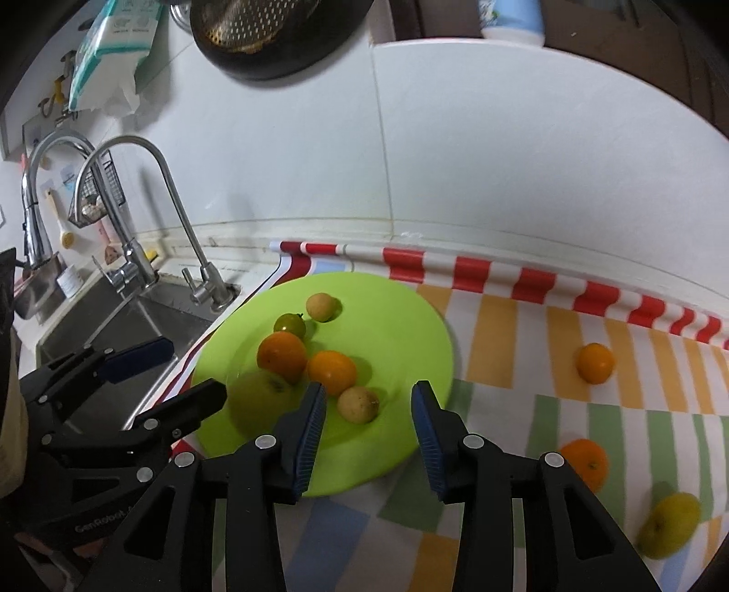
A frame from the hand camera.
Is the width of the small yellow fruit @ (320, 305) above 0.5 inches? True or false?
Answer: true
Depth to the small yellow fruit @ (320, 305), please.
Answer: 25.4 centimetres
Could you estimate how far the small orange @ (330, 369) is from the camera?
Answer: 18.8 centimetres
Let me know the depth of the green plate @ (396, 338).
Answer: 23.3 centimetres
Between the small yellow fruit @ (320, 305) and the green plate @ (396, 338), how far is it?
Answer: 7.6 centimetres
